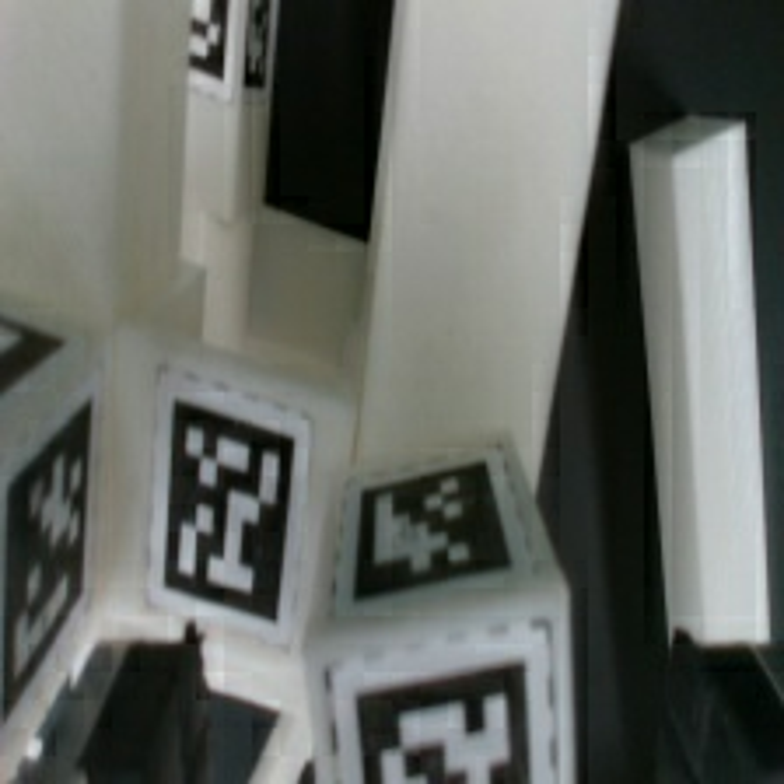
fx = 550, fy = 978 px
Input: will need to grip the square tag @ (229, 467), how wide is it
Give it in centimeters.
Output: about 2.5cm
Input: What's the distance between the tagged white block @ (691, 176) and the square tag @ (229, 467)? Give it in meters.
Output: about 0.131m
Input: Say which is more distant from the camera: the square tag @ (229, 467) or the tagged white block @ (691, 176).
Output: the tagged white block
